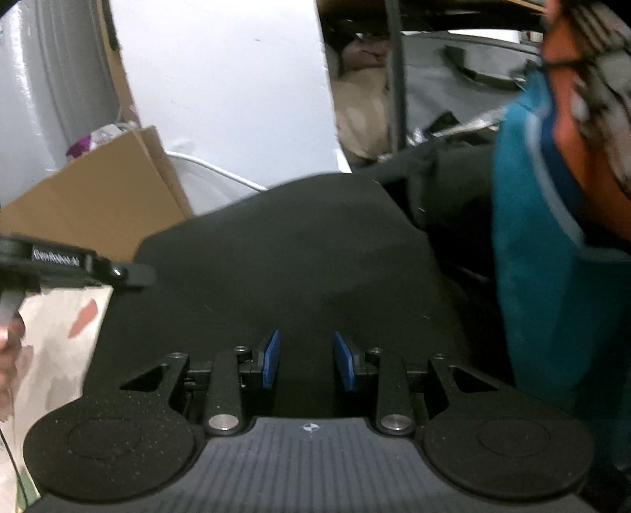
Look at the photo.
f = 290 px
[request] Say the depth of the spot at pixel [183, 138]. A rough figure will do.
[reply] Roughly 33 cm from the viewpoint.
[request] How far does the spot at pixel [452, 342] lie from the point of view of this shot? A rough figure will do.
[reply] I'd say 17 cm.
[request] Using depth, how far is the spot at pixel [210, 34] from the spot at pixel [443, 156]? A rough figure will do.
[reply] My estimate is 31 cm.
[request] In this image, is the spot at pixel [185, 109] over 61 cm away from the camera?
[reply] nope
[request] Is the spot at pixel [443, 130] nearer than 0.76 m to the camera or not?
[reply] yep
